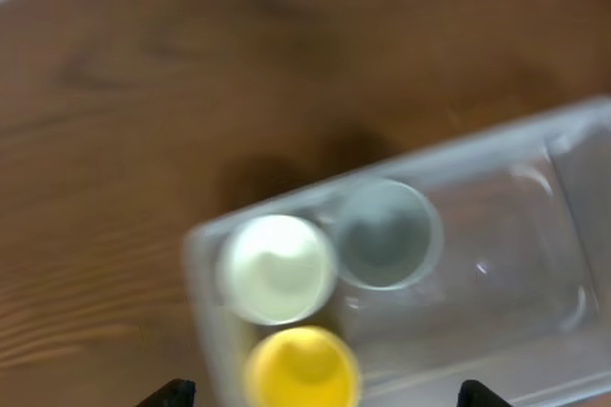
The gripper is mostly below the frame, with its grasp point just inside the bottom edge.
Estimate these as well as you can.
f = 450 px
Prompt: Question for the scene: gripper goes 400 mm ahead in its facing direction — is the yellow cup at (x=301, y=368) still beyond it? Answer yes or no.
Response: No.

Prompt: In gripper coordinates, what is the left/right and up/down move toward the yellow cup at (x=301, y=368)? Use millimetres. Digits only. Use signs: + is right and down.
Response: -12, 153

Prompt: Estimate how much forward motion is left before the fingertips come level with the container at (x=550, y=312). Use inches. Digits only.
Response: 10.1

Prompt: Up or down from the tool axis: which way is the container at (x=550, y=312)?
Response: down

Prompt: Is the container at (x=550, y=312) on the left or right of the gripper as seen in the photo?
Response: right

